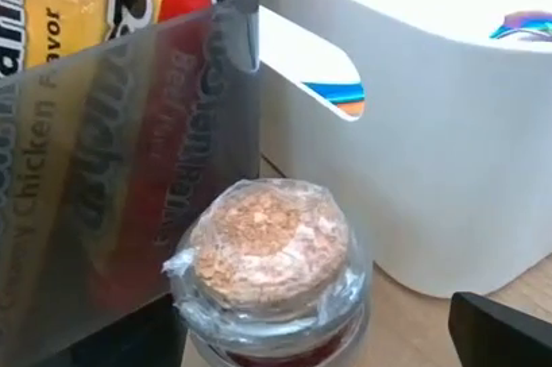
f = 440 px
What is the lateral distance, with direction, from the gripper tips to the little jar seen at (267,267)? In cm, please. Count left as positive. 1.2
